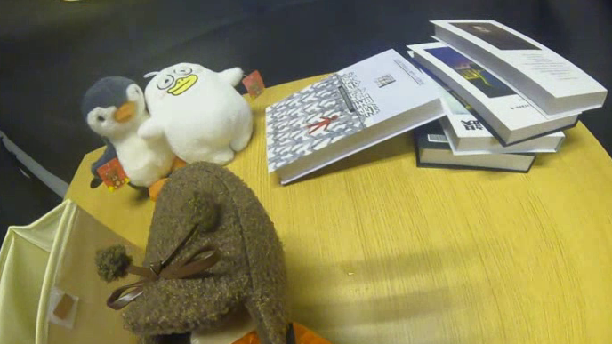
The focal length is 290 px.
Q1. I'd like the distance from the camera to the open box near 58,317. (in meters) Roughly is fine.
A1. 0.17 m

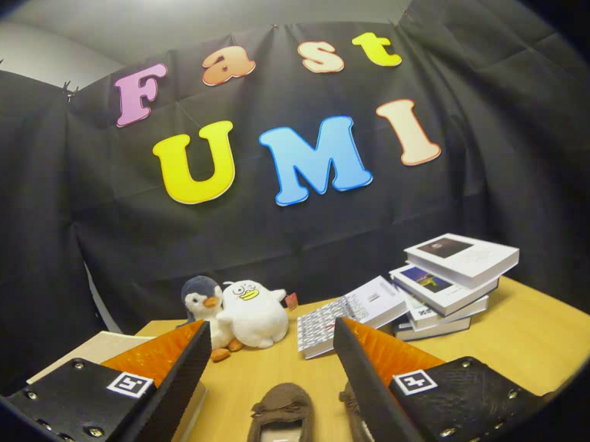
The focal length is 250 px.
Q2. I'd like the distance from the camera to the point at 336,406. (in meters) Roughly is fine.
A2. 0.30 m

